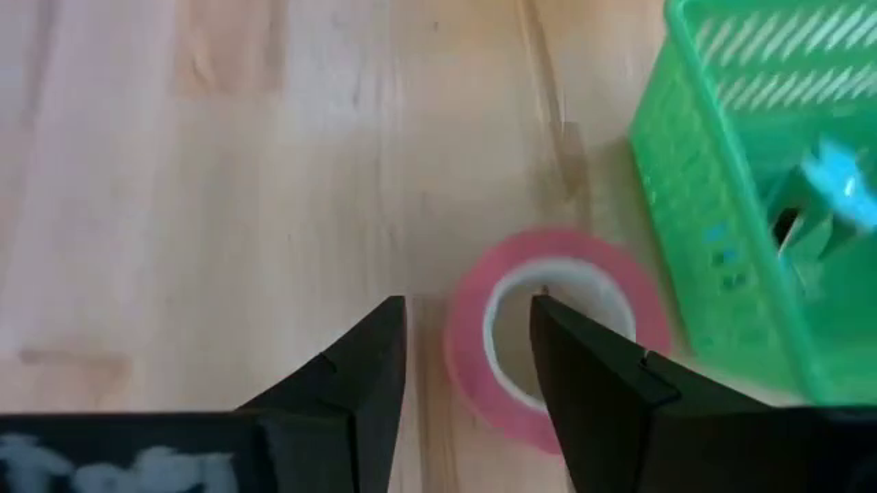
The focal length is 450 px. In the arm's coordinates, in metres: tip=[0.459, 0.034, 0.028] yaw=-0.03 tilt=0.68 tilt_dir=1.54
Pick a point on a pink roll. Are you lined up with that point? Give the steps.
Pink roll: pixel (470, 336)
Spot straight below the gripper: (474, 329)
Error right in the image: about -0.001 m
Error up in the image: about -0.002 m
Image right, in the arm's axes = (cos(yaw), sin(yaw)) = (cos(-0.03), sin(-0.03)) = (1.000, -0.030)
Image up, in the arm's axes = (-sin(yaw), cos(yaw)) = (0.030, 1.000)
Move = error right * image right + error up * image up = -0.001 * (1.000, -0.030) + (-0.002) * (0.030, 1.000) = (-0.001, -0.002) m
Goal = tip + move = (0.459, 0.034) + (-0.001, -0.002) = (0.458, 0.032) m
Length of the move = sqrt((-0.001)^2 + (-0.002)^2) = 0.002 m
Lined up (within 0.02 m)? 0.002 < 0.02, so yes
